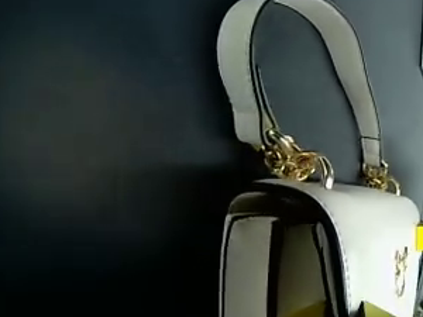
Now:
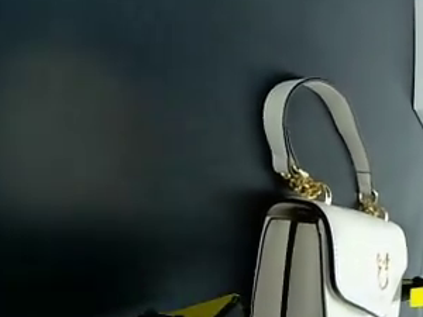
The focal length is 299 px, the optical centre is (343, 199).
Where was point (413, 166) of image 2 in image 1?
[416, 131]
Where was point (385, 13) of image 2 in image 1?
out of view
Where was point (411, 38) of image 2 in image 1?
out of view
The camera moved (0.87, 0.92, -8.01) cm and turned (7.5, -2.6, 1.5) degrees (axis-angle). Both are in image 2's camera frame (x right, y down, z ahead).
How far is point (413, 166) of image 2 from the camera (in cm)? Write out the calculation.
In image 1: (416, 131)
Lens distortion: small
Corrected for the turn = (416, 131) rotated by (-7.5, 2.6, -1.5) degrees = (428, 169)
Shift in x = 428 − 413 = 15 px
Pixels from centre = 428 − 343 = 85 px
Depth = (focal length × move right − pixels from centre × move ahead) / shift = (299 × 0.87 − 85 × (-8.01)) / 15 = (260.13 − (-680.85)) / 15 = 940.98 / 15 = 62.7 cm
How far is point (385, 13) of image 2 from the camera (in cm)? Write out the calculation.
In image 1: out of view, so can't triangulate
Depth ≈ 40.6 cm
